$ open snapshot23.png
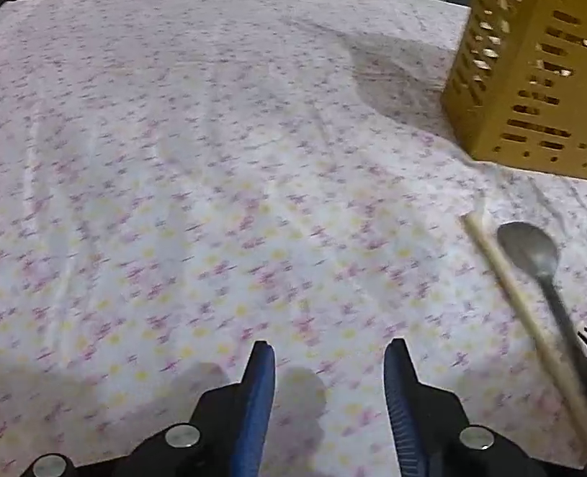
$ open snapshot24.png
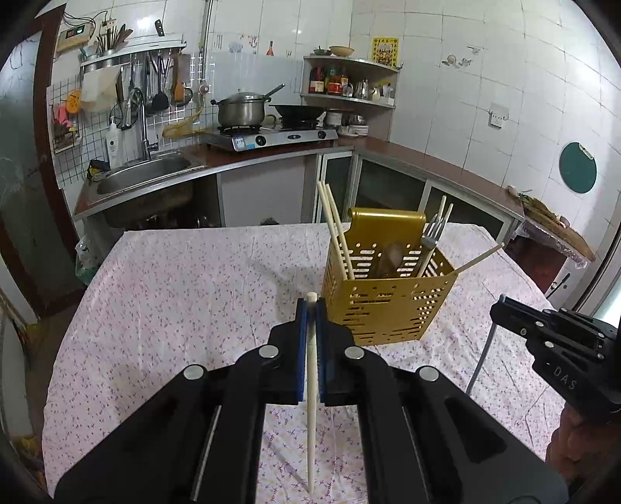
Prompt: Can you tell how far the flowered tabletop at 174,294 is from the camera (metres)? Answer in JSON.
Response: {"value_m": 0.343}

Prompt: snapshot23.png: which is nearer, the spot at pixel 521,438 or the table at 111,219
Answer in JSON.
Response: {"value": "spot at pixel 521,438"}

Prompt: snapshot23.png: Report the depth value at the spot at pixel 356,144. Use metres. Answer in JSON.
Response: {"value_m": 0.248}

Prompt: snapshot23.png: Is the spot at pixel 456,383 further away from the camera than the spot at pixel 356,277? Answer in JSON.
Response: {"value": false}

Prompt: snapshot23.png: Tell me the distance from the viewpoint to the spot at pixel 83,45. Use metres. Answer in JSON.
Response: {"value_m": 0.311}

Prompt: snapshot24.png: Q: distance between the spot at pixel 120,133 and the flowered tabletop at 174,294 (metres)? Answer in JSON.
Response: {"value_m": 1.134}

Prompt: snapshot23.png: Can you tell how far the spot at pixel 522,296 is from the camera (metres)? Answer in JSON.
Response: {"value_m": 0.190}

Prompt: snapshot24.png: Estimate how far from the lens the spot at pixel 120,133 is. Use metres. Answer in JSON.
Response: {"value_m": 0.843}

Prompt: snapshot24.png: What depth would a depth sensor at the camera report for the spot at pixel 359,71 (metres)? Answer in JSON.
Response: {"value_m": 1.561}

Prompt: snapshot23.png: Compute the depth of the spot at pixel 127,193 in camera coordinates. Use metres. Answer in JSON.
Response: {"value_m": 0.207}

